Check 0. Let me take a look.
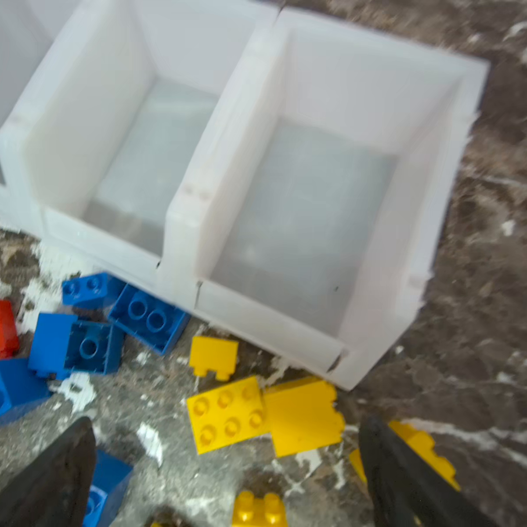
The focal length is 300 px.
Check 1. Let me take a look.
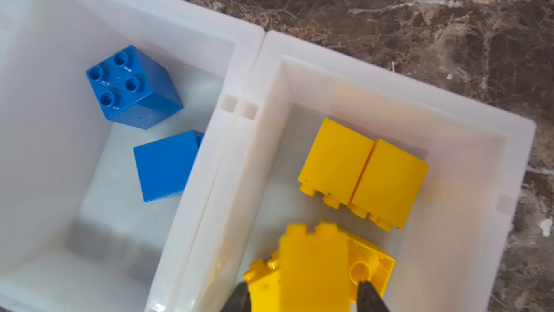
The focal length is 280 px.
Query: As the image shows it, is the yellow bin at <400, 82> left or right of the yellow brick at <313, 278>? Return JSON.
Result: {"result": "right"}
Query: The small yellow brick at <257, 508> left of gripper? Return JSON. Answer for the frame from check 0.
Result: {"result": false}
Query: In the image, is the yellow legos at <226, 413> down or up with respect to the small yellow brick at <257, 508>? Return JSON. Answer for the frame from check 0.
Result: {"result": "up"}
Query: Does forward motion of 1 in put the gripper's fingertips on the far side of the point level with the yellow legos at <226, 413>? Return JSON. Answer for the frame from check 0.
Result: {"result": false}
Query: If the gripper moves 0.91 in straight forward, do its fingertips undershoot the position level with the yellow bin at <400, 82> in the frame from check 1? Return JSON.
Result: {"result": true}
